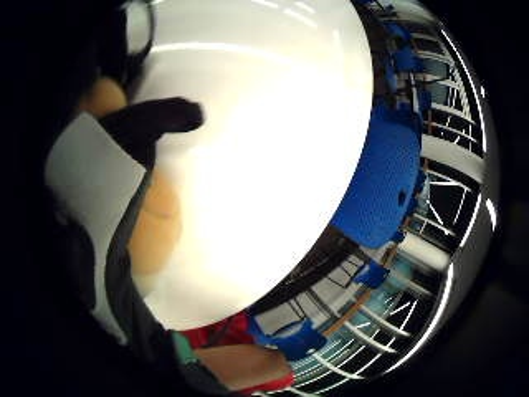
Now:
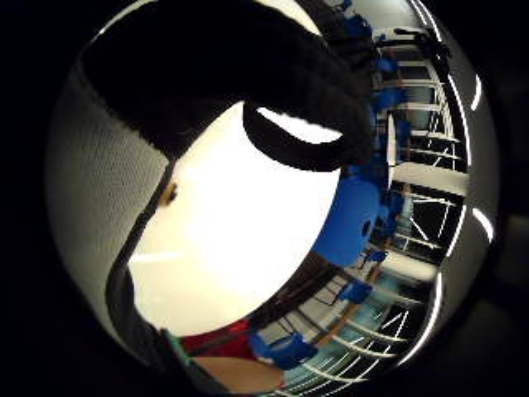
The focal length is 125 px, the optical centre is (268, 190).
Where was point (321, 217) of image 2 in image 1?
[358, 131]
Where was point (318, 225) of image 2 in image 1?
[353, 148]
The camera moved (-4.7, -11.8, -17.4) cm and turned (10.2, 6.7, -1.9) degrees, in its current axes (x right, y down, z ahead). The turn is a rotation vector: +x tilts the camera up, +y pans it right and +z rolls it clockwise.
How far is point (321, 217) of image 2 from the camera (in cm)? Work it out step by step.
Same point in image 1: (358, 131)
Lens distortion: too large to triangulate
Depth by eye ≈ 31.8 cm
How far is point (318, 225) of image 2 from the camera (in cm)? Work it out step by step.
Same point in image 1: (353, 148)
Lens distortion: too large to triangulate
Depth by eye ≈ 31.8 cm
